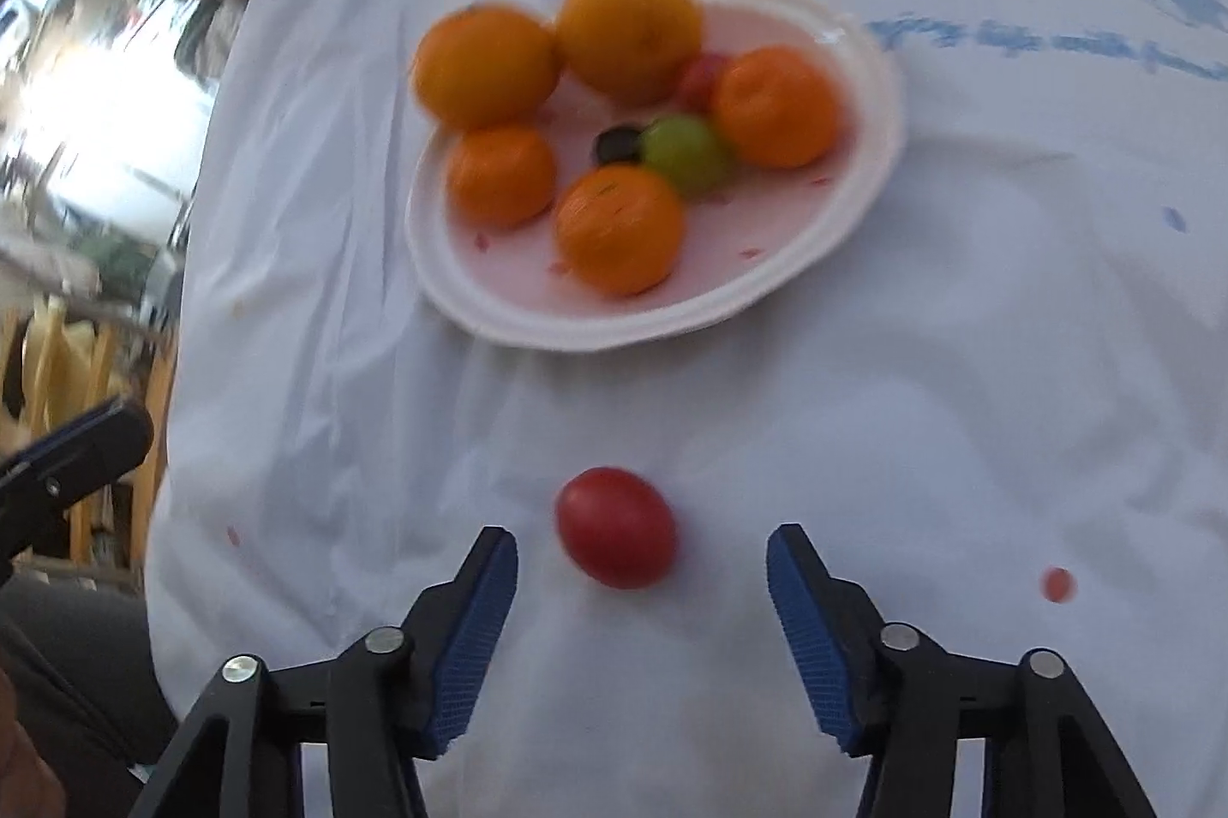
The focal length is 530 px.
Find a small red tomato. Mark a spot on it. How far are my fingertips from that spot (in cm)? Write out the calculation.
Where the fingertips would meet: at (646, 547), depth ≈ 12.9 cm
Small red tomato: at (616, 526), depth ≈ 13.8 cm
Ahead = object depth - fingertip depth = 13.8 - 12.9 = 0.9 cm
Right of the fingertips ≈ -0.8 cm
Down from the fingertips ≈ -0.4 cm
Straight-line distance = √(ahead² + right² + down²) = √(0.9² + (-0.8)² + (-0.4)²) = 1.3 cm
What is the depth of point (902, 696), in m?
0.06
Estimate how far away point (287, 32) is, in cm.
28.4
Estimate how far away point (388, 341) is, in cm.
19.4
